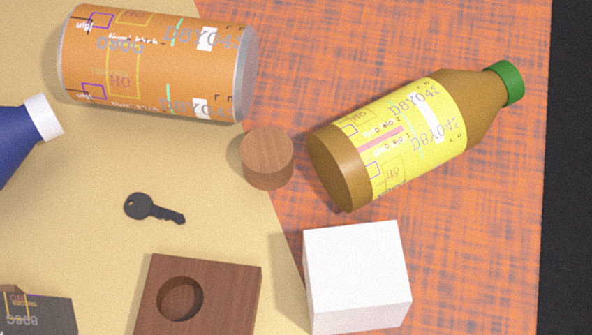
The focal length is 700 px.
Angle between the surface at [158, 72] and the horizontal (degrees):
46°
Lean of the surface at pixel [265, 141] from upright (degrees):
90°
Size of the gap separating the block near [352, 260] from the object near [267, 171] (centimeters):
5 cm
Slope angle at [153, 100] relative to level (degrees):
82°
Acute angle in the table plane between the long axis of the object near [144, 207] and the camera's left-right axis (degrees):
20°
